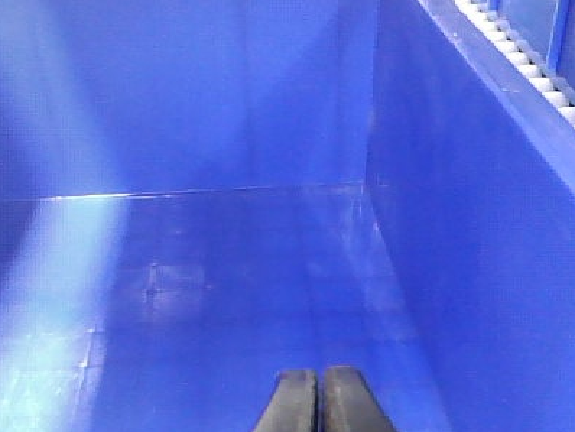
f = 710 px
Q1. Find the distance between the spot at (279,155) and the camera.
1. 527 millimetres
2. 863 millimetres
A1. 1.

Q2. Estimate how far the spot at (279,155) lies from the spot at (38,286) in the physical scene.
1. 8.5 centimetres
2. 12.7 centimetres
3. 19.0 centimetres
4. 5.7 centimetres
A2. 3.

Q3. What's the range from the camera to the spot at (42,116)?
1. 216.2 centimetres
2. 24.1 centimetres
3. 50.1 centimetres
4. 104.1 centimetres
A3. 3.

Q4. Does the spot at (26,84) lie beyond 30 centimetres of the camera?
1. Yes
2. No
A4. 1.

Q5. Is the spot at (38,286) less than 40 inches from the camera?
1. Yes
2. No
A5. 1.

